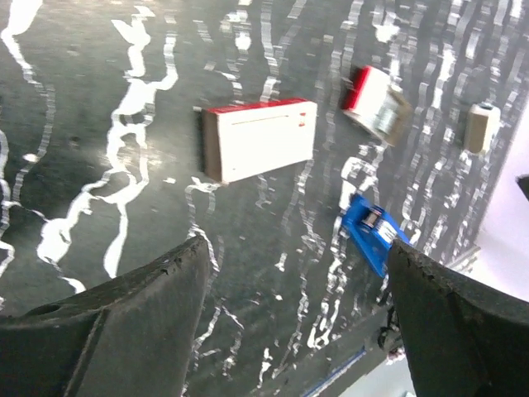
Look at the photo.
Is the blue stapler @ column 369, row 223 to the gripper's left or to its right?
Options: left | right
right

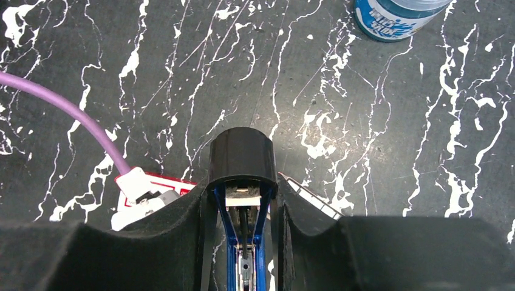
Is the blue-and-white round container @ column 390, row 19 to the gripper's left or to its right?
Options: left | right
right

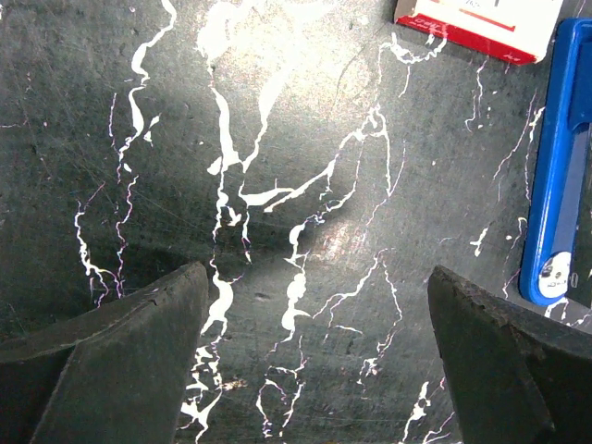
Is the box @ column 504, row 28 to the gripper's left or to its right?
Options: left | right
right

